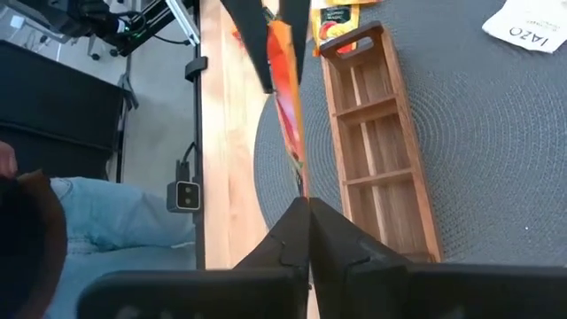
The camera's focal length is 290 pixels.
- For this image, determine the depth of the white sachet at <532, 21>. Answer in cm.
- roughly 26.8cm
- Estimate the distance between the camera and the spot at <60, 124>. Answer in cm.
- roughly 180.7cm
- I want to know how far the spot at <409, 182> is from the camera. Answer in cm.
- roughly 30.1cm
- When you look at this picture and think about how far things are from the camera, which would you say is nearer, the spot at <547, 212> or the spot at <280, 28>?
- the spot at <280, 28>
